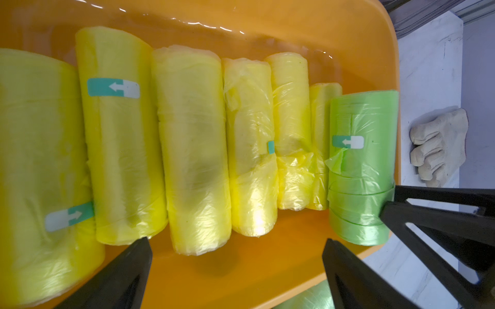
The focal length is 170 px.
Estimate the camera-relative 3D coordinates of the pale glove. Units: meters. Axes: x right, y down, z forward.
[0.402, -0.010, 0.358]
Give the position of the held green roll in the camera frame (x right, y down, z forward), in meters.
[0.101, 0.011, 0.149]
